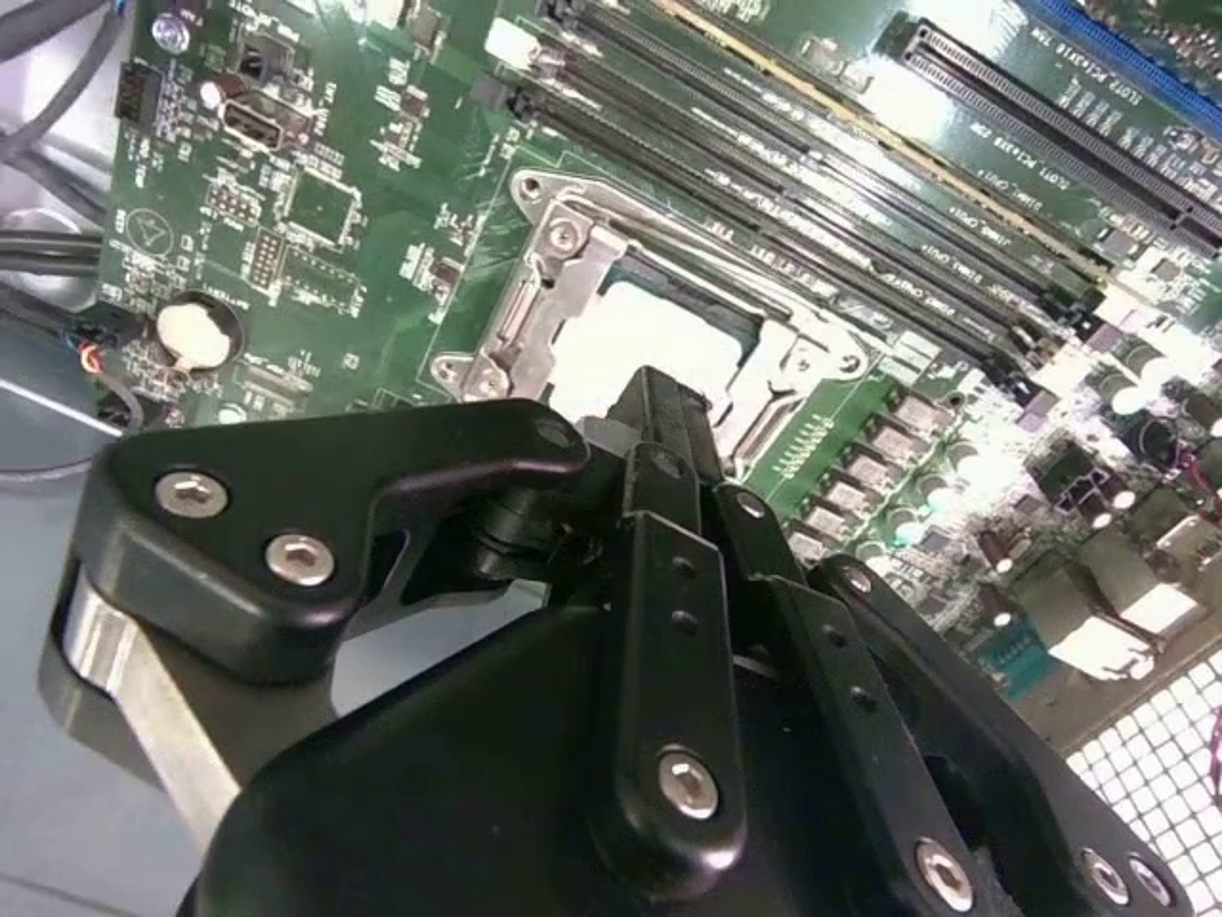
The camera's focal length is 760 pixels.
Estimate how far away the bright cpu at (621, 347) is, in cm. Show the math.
True span ≈ 4.6 cm
Opposite edges: (555, 355), (729, 335)
Span in the image = √((729 − 555)² + (355 − 335)²) = 175 px
Distance from the camera = focal length × true span ÷ span in the image = 760 × 4.6 ÷ 175 = 20.0 cm
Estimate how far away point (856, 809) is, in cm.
6.9
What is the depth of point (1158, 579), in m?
0.202
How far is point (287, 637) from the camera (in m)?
0.066
